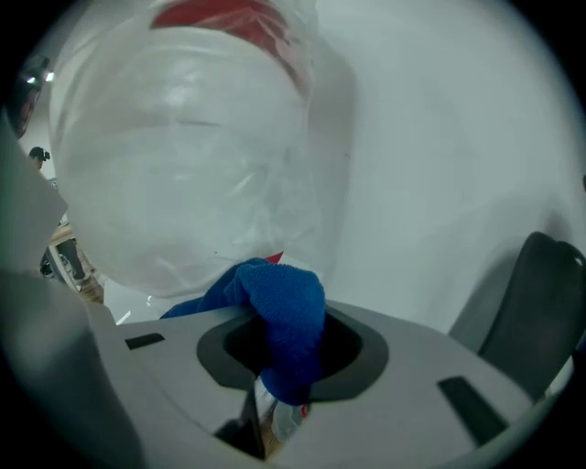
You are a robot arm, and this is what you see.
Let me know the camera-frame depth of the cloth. Around 0.071 m.
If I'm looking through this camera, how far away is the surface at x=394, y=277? Around 0.173 m.
